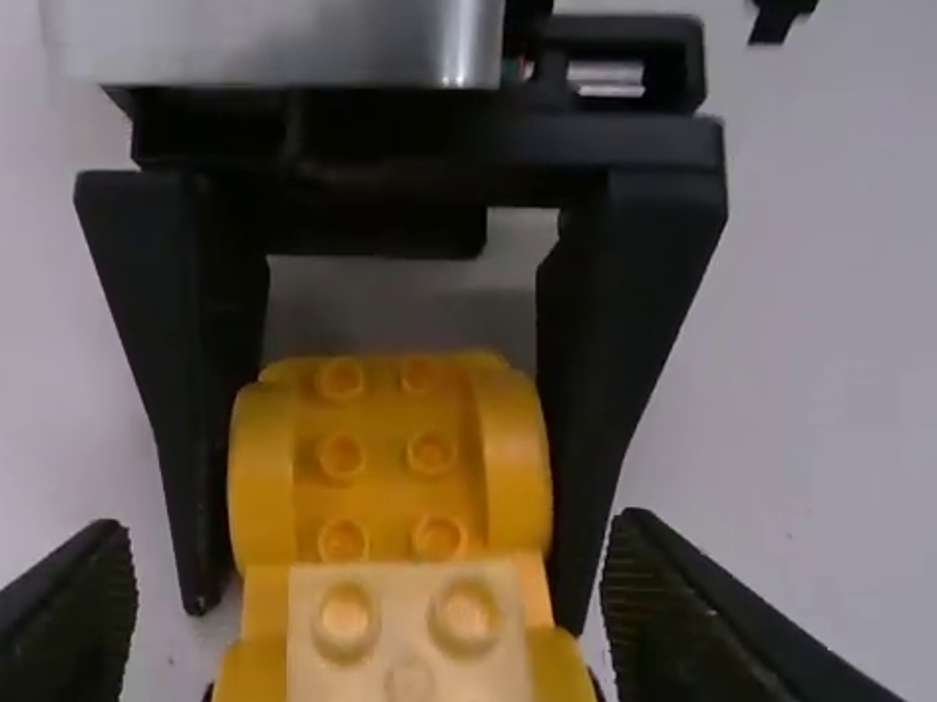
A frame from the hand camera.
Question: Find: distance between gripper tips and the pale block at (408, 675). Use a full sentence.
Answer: The Euclidean distance from the gripper fingertips to the pale block at (408, 675) is 1.9 centimeters.

